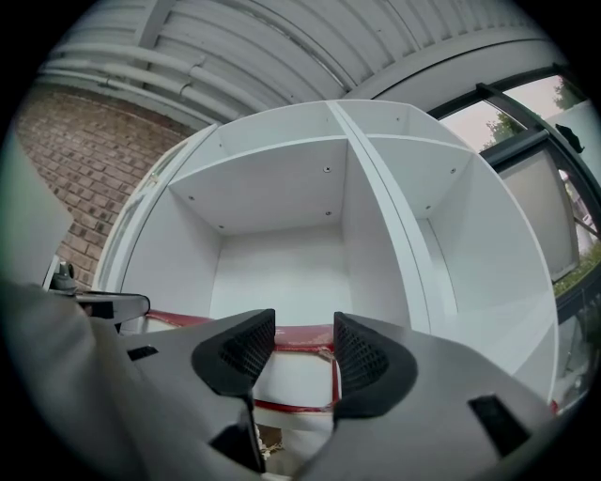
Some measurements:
> Compare the depth of point (384, 271) and point (279, 121). Which is farther?
That would be point (279, 121).
> For this image, determine the depth of point (240, 221). Roughly is fine.
About 15 inches from the camera.
> Please tell me the depth of point (302, 266) as seen from the camera. Roughly is fine.
Close to 15 inches.
> Estimate the true distance between point (240, 221) and point (384, 271). Roughly is fine.
Straight line: 15 inches.
> Do you think point (249, 352) or point (311, 164) is closer to the camera?
Point (249, 352) is closer.
> How far is point (205, 210) from me, looking through this camera? Roughly is fine.
The camera is 13 inches from point (205, 210).
